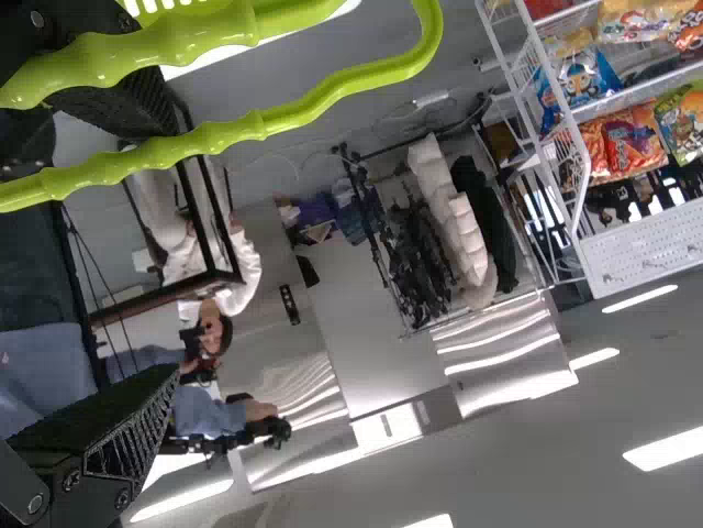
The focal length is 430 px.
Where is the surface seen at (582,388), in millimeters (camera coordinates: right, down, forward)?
(2257, 1255, 4165)

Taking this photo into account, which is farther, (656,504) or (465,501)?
(465,501)

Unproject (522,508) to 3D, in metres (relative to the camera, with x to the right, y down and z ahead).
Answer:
(1.056, 1.532, 2.630)

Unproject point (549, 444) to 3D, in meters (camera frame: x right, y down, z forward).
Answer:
(1.528, 1.421, 3.286)

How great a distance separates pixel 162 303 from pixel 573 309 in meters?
8.02

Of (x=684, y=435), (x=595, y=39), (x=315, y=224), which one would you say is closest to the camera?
(x=595, y=39)

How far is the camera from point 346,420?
12.326ft

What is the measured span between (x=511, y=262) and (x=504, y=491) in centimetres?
156.7

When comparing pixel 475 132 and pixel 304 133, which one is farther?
pixel 475 132

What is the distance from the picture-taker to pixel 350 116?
2.95 meters

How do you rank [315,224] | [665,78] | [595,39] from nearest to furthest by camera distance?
[665,78]
[595,39]
[315,224]

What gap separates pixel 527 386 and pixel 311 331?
1.90 meters

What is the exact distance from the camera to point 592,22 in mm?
1288

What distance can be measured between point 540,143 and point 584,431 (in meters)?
2.83

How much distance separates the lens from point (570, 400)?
3.97 metres

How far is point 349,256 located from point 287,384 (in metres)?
1.80

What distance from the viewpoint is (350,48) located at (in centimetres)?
227.4

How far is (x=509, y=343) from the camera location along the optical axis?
3609mm

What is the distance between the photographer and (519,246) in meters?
3.33

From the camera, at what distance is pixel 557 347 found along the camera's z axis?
3.58 meters

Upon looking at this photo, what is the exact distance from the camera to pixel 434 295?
311.0 centimetres

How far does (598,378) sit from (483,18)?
401.7cm

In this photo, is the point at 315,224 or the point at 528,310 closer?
the point at 528,310
